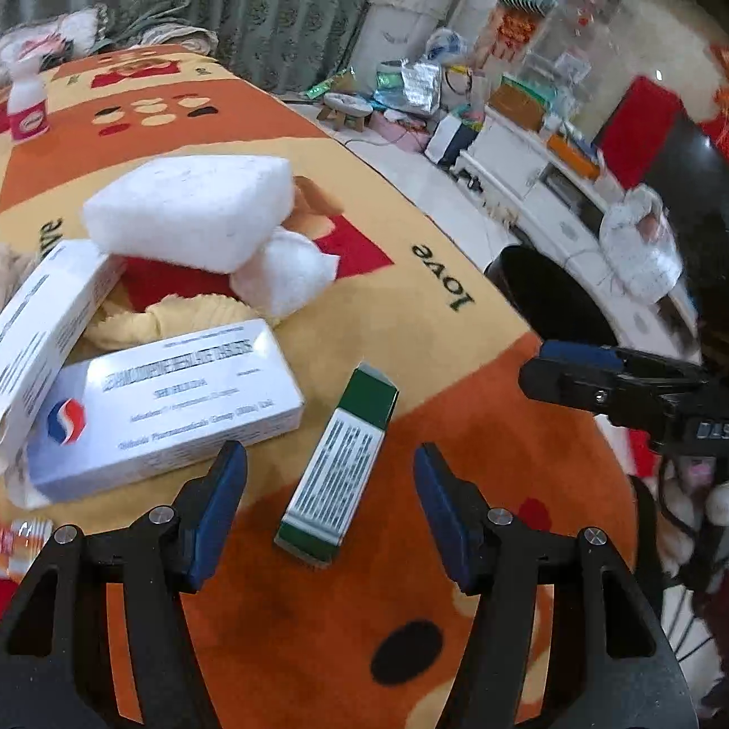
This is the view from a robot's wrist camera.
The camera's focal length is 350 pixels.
**Tell me the width of the white barcode box at (320, 512) in the real world. I need it in centimeters.**
2.1 cm

**Ranking the white barcode box at (320, 512) and the black trash bin by distance from the camera, which comes out farther?**
the black trash bin

